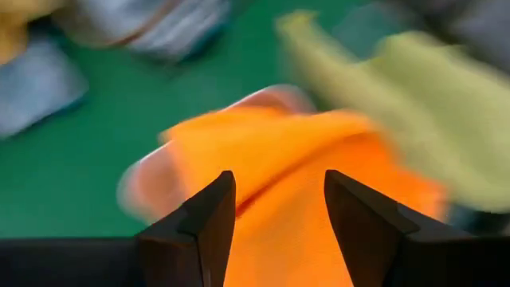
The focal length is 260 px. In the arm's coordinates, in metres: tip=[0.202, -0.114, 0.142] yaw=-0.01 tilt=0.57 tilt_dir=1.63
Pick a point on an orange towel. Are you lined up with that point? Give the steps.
Orange towel: pixel (318, 175)
Where the gripper would land: (271, 194)
Offset right in the image: about 0.028 m
Offset up in the image: about 0.009 m
Image right, in the arm's axes = (cos(yaw), sin(yaw)) = (cos(-0.01), sin(-0.01)) = (1.000, -0.010)
Image up, in the arm's axes = (-sin(yaw), cos(yaw)) = (0.010, 1.000)
Move = offset right * image right + offset up * image up = 0.028 * (1.000, -0.010) + 0.009 * (0.010, 1.000) = (0.028, 0.009) m
New position = tip + move = (0.202, -0.114) + (0.028, 0.009) = (0.230, -0.105) m
Length of the move = sqrt(0.028^2 + 0.009^2) = 0.029 m
Lined up (within 0.02 m)? 0.029 >= 0.02, so no
